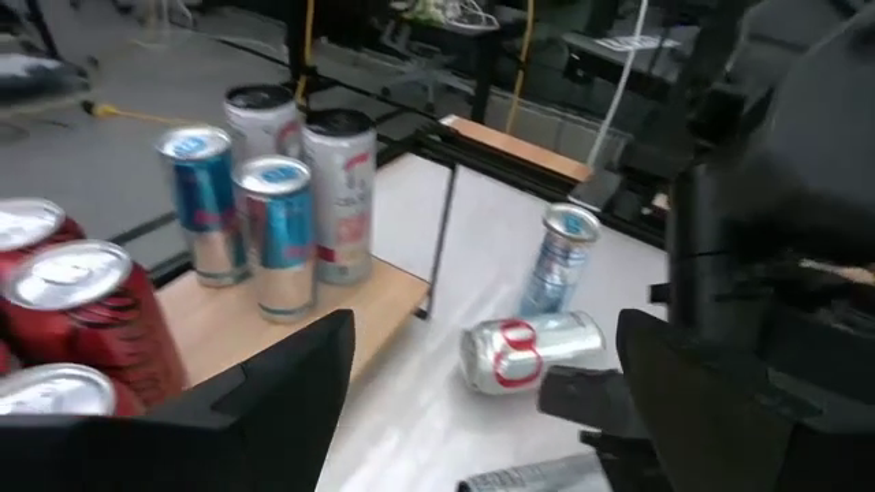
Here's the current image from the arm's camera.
<question>So is the slim can at column 559, row 260 left of the fingers, or right of them?</question>
<answer>Right.</answer>
<question>How far must I push the gripper forward so the fingertips line up with the slim can at column 559, row 260, in cm?</question>
<answer>About 28.7 cm.</answer>
